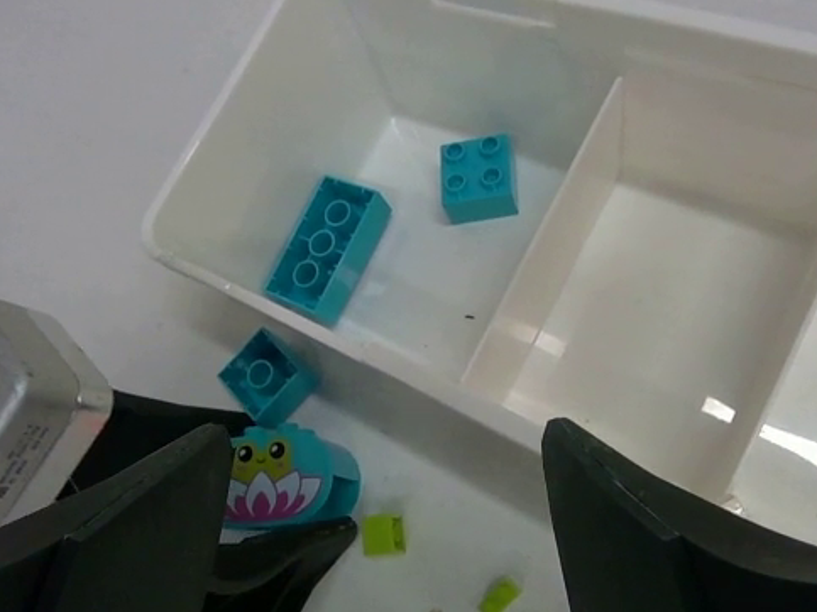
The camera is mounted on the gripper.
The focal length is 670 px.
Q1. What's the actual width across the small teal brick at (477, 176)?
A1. 3.2 centimeters

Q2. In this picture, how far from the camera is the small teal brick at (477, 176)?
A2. 29.2 centimeters

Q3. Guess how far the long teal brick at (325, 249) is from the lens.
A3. 31.7 centimeters

